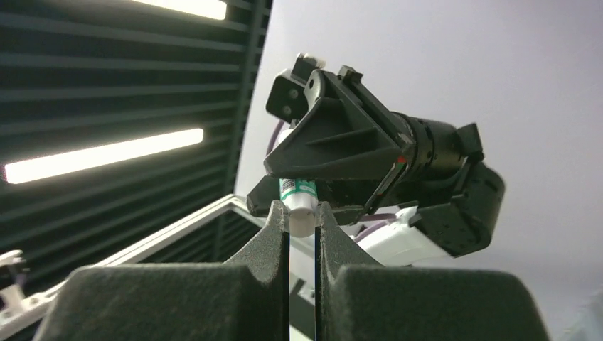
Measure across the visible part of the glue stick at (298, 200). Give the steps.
Physical size ≈ 2.9 cm
Edge pixels: (298, 179), (298, 236)
Size in pixels = 236 − 179 = 57 px
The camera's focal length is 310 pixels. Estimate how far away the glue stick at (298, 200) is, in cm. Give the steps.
Depth = focal length × physical size / size in pixels = 310 × 2.9 / 57 = 15.8 cm
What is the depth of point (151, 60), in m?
2.298
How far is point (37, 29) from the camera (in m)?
1.710
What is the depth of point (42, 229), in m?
2.180
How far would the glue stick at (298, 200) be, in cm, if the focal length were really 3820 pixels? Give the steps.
Depth = focal length × physical size / size in pixels = 3820 × 2.9 / 57 = 194.4 cm
